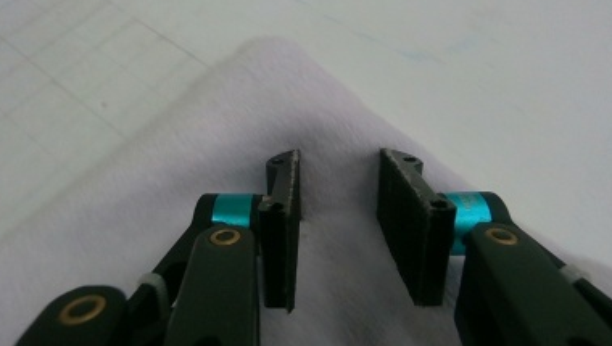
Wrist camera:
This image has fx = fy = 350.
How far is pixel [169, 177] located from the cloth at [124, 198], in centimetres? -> 1.6 centimetres.
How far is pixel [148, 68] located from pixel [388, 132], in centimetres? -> 11.1 centimetres.
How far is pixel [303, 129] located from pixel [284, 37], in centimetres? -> 6.1 centimetres.
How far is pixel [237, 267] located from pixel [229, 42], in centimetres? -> 13.3 centimetres.
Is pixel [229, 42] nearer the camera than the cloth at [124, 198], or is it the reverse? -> The cloth at [124, 198].
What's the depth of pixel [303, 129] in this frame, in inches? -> 5.2 inches.
